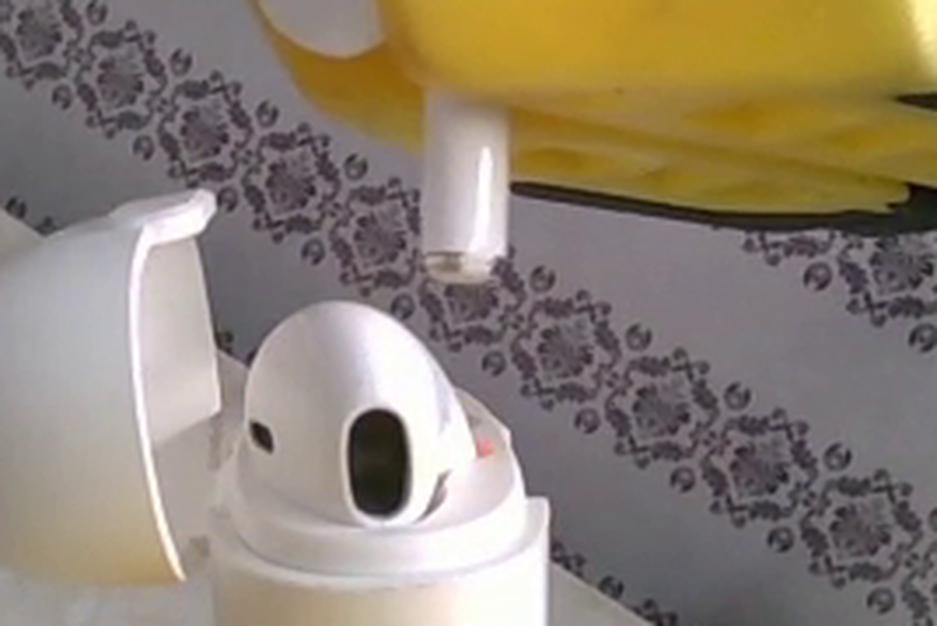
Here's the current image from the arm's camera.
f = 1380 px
<question>From this photo, how wide is the earbud located at (354, 424)?</question>
<answer>It's about 1.4 cm across.</answer>
<question>What depth would a depth sensor at the camera report for the earbud located at (354, 424)?</question>
<answer>Somewhere near 7.8 cm.</answer>
<question>What's the depth to the lid located at (75, 382)?</question>
<answer>About 7.6 cm.</answer>
